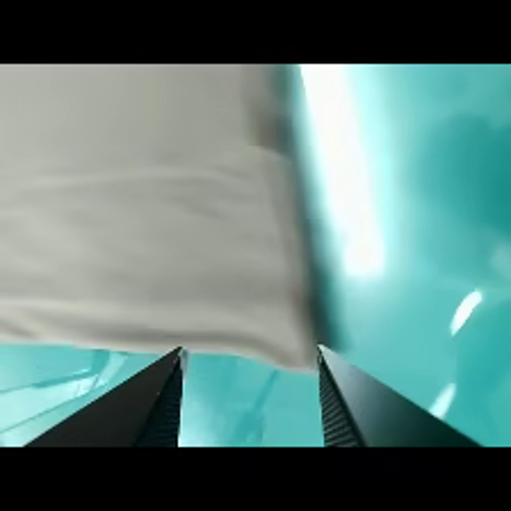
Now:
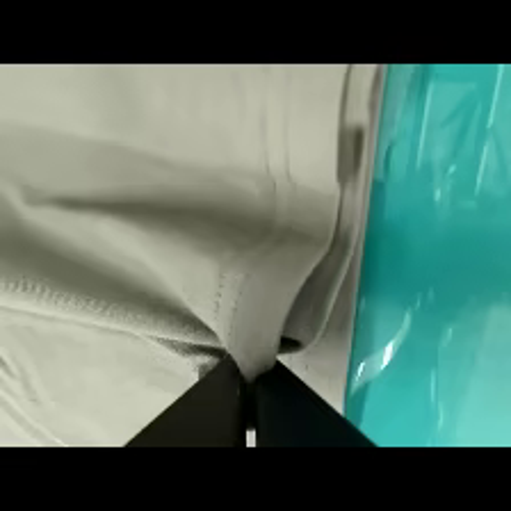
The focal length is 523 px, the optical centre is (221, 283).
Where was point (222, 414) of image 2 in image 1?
on the gripper
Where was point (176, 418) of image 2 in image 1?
on the gripper
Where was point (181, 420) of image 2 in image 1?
on the gripper
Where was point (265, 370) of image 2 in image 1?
on the gripper
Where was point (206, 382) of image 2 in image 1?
on the gripper
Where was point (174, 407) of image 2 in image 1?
on the gripper
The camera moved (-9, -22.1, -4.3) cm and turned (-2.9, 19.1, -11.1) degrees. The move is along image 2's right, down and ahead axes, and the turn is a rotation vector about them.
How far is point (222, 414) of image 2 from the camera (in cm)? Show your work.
Match in image 1: it moves with the camera, so can't triangulate
Depth by eye ~ 11.9 cm
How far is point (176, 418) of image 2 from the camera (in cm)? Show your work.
Match in image 1: it moves with the camera, so can't triangulate
Depth by eye ~ 11.5 cm
